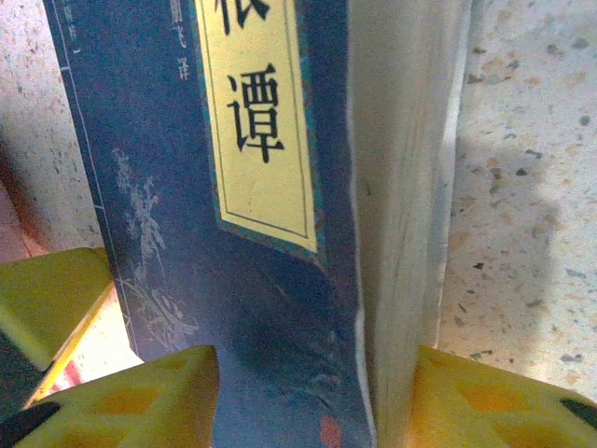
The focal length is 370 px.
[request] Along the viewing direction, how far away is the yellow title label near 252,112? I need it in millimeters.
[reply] About 73 millimeters.
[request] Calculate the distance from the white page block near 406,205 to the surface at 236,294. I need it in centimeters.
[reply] Around 5.1 centimeters.
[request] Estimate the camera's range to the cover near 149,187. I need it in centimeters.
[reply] 11.0 centimeters, roughly.
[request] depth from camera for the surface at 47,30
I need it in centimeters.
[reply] Close to 13.6 centimeters.
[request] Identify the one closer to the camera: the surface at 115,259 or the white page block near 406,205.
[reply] I'd say the white page block near 406,205.
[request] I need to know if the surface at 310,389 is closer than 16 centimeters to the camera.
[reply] Yes.
